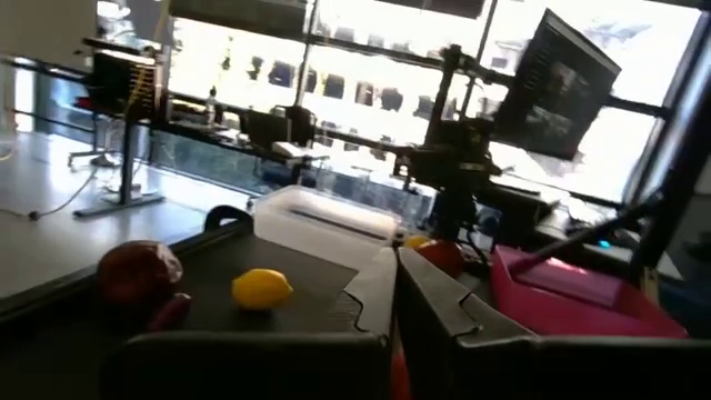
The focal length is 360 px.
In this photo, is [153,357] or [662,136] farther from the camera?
[662,136]

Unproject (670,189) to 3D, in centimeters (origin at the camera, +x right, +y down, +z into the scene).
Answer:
(54.6, -2.6, 62.3)

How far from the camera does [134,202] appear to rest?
9.495 ft

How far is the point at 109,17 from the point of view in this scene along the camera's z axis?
328.6cm

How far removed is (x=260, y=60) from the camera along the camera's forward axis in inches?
140.42

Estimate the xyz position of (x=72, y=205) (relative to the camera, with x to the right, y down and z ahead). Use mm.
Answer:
(-2083, 7, 2592)

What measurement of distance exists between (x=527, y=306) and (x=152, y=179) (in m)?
3.769

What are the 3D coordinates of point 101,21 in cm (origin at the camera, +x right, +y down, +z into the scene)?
(-239.0, -169.5, 330.7)

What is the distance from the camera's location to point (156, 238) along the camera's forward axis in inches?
96.35

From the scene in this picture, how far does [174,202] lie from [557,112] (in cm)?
299.7

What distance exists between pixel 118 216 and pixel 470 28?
3.203 meters

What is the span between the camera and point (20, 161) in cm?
312.5

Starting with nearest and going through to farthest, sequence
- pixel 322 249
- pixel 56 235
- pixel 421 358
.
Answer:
pixel 421 358, pixel 322 249, pixel 56 235

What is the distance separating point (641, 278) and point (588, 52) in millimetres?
747

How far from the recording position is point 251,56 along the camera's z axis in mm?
3570

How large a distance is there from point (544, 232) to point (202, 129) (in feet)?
6.767

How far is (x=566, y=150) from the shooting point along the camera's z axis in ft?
4.230

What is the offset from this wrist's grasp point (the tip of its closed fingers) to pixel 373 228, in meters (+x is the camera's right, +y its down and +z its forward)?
(0.022, 0.034, 0.672)

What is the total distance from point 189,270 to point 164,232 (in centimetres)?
236.2

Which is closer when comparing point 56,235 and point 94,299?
point 94,299

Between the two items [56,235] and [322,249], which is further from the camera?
[56,235]

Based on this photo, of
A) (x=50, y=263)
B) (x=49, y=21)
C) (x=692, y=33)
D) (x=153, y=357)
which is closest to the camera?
(x=153, y=357)

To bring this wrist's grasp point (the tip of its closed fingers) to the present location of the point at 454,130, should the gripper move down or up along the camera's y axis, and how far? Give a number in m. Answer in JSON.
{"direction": "up", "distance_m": 0.159}

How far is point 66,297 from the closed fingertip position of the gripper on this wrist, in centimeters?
40.1

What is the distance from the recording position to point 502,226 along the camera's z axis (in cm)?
102.0

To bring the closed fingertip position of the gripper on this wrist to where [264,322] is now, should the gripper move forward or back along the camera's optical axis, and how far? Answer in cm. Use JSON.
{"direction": "forward", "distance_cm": 31.2}

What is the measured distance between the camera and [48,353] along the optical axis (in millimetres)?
311
